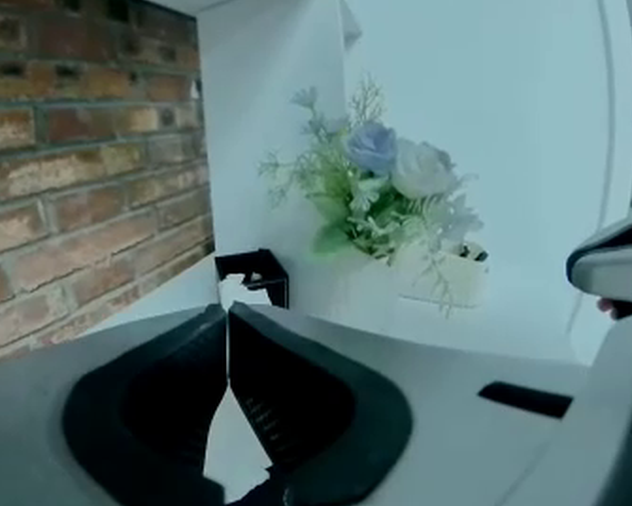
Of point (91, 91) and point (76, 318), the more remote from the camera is point (76, 318).
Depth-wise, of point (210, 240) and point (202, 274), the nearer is point (202, 274).
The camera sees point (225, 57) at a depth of 331 mm.
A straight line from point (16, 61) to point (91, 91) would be 110 mm long.
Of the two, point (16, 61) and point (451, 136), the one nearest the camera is point (16, 61).
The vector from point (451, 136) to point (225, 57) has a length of 675 mm.
